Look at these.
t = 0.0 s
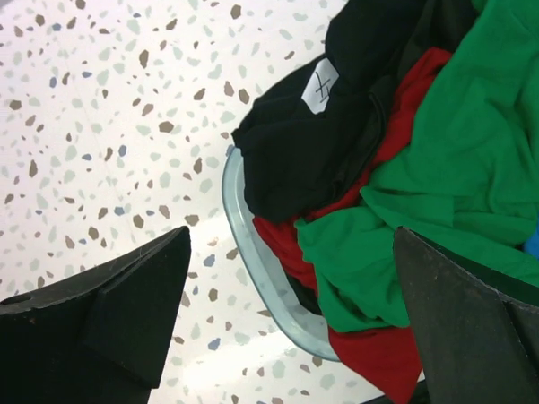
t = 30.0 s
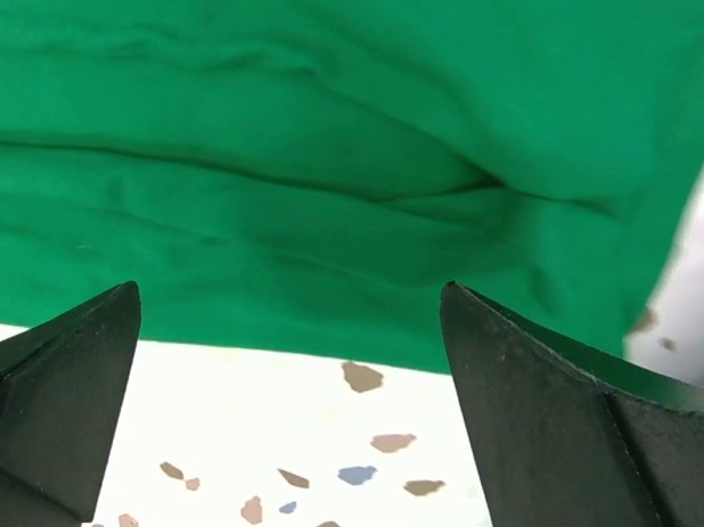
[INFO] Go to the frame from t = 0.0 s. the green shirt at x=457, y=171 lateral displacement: Right 13 centimetres
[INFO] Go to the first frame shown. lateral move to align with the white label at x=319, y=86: Right 2 centimetres
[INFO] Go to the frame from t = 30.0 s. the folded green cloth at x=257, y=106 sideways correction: Left 1 centimetre
